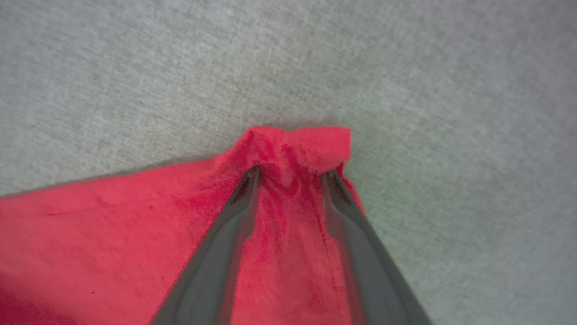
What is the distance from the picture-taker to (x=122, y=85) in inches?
3.03

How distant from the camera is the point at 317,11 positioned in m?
0.072

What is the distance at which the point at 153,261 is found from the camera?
0.106 meters

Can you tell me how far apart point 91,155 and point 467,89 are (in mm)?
148

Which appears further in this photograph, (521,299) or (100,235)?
(521,299)

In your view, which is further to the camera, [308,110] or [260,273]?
[260,273]

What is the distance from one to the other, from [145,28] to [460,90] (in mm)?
115

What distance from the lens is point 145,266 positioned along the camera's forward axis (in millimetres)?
106

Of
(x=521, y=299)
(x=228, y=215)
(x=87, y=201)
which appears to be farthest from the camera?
(x=521, y=299)

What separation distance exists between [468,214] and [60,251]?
196 mm

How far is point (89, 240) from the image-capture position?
10.1cm

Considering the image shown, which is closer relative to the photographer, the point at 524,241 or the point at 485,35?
the point at 485,35

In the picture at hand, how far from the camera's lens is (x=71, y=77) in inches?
2.96

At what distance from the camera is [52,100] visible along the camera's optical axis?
0.254ft

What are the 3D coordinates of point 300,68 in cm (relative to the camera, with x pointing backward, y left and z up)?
(-7.8, -0.5, 3.2)

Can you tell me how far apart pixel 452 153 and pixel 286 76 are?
75 mm

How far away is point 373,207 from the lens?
3.83 inches

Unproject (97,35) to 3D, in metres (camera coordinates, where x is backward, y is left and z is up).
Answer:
(-0.071, 0.064, 0.042)

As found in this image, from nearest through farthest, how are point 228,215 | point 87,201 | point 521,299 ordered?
point 228,215
point 87,201
point 521,299

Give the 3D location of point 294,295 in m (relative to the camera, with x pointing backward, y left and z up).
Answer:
(-0.116, -0.004, -0.072)

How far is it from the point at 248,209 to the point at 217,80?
0.046 m

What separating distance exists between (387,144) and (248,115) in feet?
0.182

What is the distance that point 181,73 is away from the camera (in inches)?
3.01
